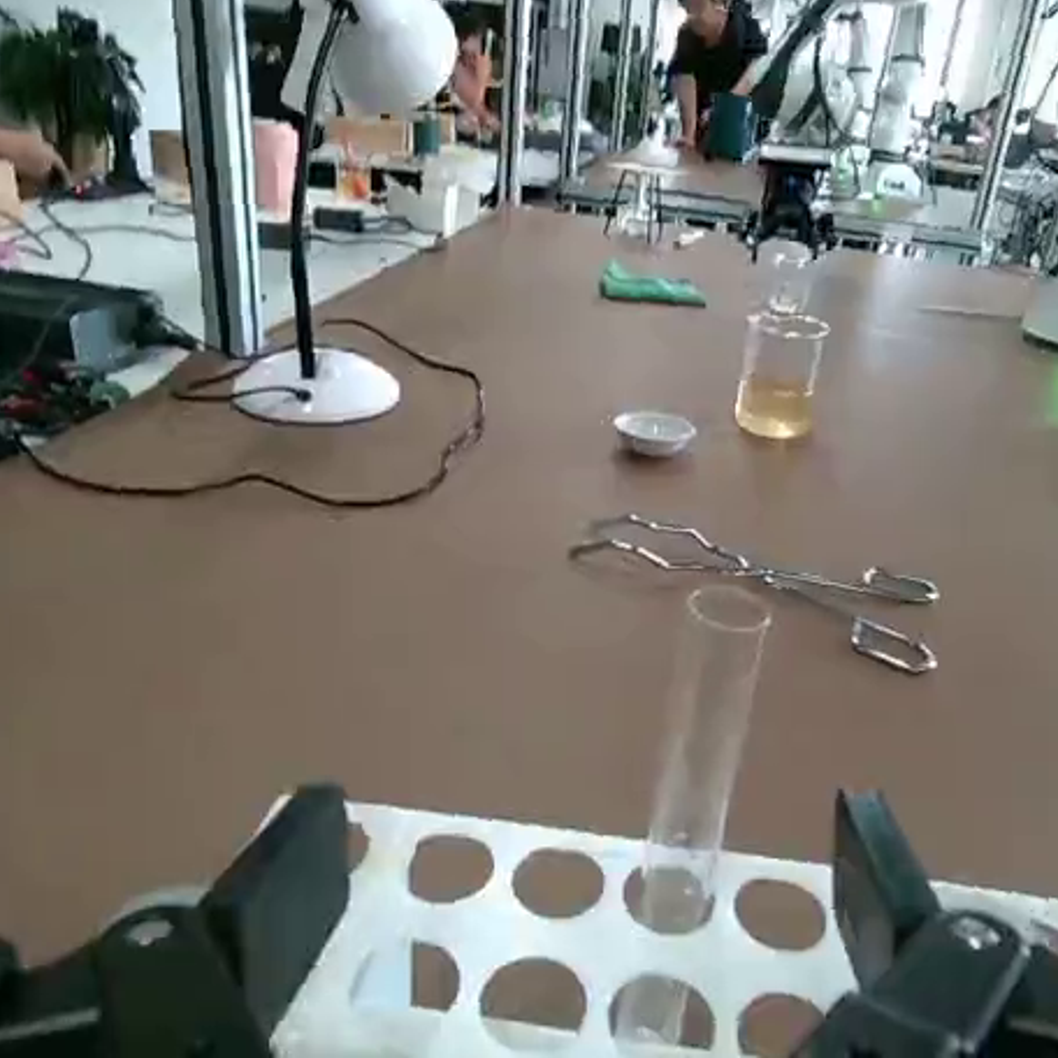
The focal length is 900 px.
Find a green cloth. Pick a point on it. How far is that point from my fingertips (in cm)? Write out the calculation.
Where the fingertips would meet: pixel (596, 806), depth ≈ 15.6 cm
Green cloth: pixel (618, 286), depth ≈ 127.5 cm
Forward = object depth - fingertip depth = 127.5 - 15.6 = 111.9 cm
Right of the fingertips ≈ -2.8 cm
Down from the fingertips ≈ -37.2 cm
Total distance = √(forward² + right² + down²) = √(111.9² + (-2.8)² + (-37.2)²) = 118.0 cm
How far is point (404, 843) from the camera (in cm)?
23.3
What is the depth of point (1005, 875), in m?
0.371
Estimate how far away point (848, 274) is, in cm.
162.4
